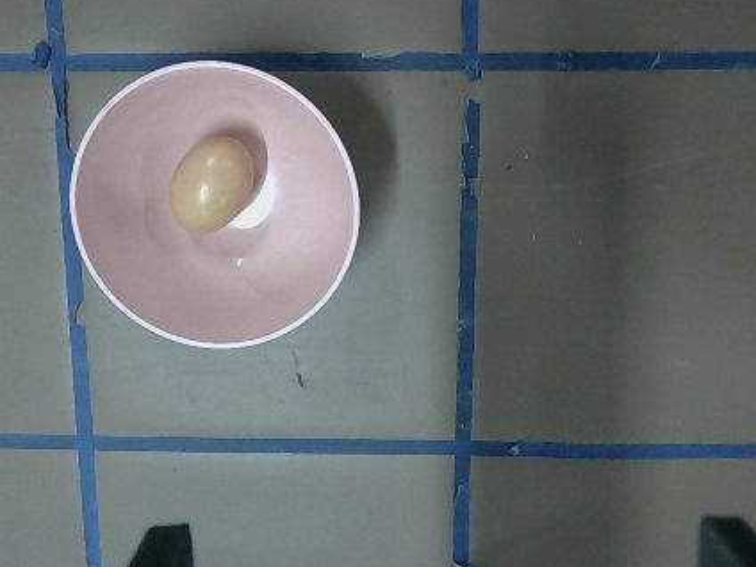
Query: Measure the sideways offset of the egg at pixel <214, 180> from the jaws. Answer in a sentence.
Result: The lateral move that lines the hand up with the egg at pixel <214, 180> is 0.102 m to the left.
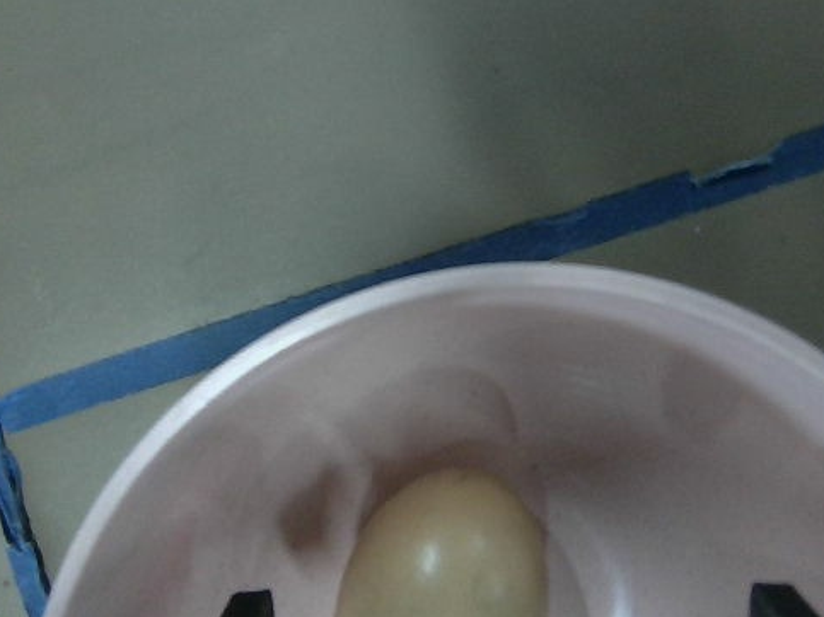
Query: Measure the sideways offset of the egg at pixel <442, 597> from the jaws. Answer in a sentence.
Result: The lateral move that lines the hand up with the egg at pixel <442, 597> is 0.013 m to the left.
